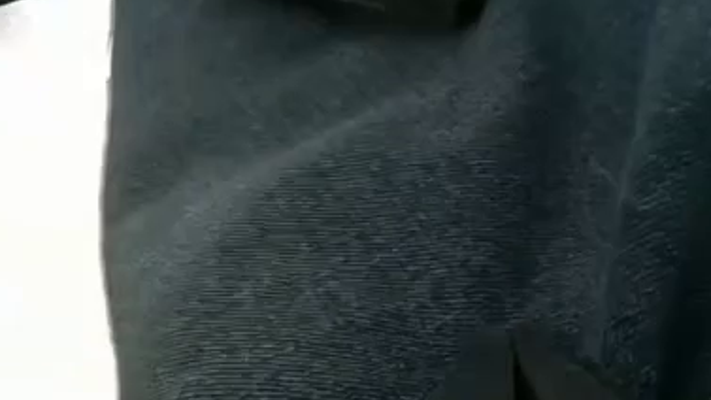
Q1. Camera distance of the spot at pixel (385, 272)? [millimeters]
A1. Approx. 119 millimetres

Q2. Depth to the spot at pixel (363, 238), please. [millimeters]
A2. Approx. 124 millimetres

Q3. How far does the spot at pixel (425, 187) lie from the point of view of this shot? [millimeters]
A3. Approx. 124 millimetres

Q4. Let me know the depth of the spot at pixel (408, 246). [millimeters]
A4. Approx. 120 millimetres

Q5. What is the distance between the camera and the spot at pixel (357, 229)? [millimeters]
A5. Approx. 125 millimetres

